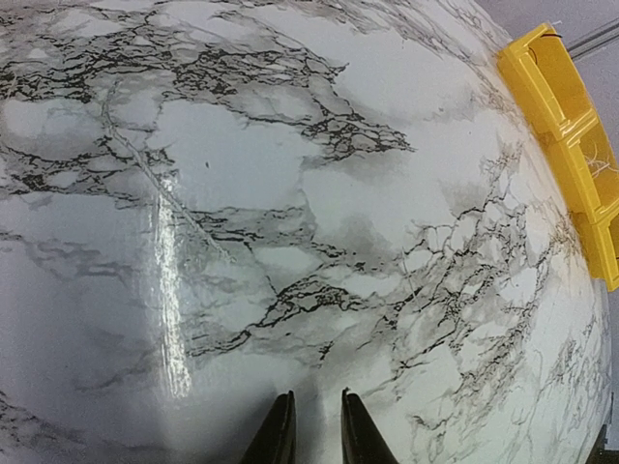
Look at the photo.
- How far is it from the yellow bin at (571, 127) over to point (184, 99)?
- My estimate is 38.9 centimeters.
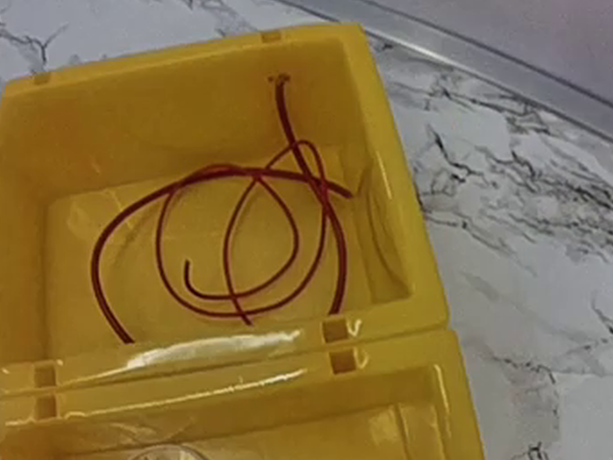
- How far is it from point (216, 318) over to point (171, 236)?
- My estimate is 4.4 centimeters.
